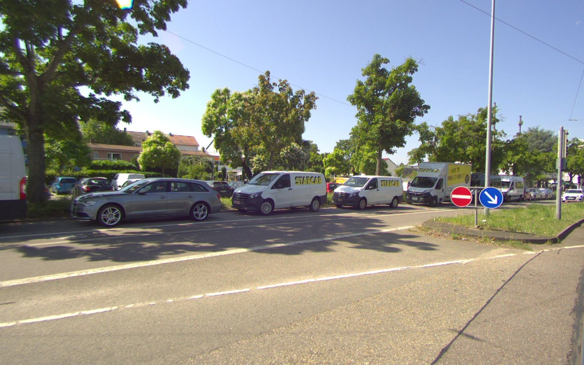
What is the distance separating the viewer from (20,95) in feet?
39.4

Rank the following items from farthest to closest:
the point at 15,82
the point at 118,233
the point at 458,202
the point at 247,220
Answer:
1. the point at 15,82
2. the point at 247,220
3. the point at 458,202
4. the point at 118,233

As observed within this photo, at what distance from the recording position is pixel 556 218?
528 inches

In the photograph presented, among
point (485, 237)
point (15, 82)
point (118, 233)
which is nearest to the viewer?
point (118, 233)

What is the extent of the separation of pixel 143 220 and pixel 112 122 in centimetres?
490

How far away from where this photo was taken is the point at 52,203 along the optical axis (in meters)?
11.5

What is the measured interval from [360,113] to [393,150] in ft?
12.7

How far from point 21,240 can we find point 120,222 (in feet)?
10.5

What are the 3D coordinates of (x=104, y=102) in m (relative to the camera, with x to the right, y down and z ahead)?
(-7.73, -3.17, 13.65)

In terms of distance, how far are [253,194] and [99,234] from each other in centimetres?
667

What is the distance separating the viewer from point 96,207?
9.99 metres

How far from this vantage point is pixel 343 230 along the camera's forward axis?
9620 mm

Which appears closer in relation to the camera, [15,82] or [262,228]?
[262,228]

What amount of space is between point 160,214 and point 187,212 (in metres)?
0.92

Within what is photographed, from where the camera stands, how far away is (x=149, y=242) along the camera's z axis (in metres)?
7.42

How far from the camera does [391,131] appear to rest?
24.1 m

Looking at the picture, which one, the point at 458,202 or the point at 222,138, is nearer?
the point at 458,202

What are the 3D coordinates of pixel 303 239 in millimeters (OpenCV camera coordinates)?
(290, 1332, 8109)

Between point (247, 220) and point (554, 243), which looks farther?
point (247, 220)

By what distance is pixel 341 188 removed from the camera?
18.9m

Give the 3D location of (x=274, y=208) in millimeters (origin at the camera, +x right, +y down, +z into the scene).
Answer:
(-873, 1244, 16698)

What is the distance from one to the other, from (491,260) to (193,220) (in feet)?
29.3

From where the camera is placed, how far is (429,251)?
291 inches
